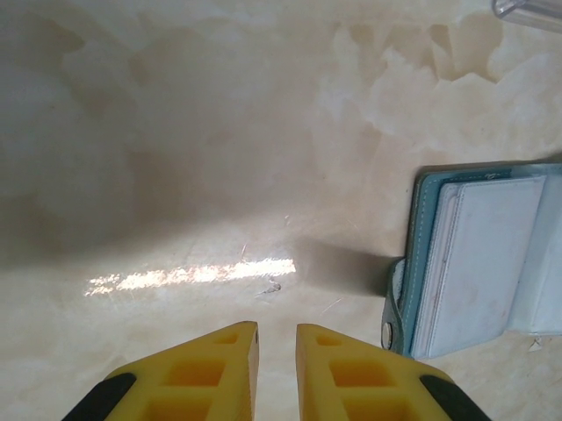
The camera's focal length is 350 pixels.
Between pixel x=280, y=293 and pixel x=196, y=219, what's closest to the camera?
Pixel x=196, y=219, by the look of it.

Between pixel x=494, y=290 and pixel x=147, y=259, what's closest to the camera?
Pixel x=147, y=259, by the look of it.

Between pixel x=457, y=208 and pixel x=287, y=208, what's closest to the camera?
Pixel x=287, y=208, by the look of it.

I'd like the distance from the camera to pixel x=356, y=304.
Depth: 6.4 inches.

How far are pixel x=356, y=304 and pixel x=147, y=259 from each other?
roughly 3.8 inches

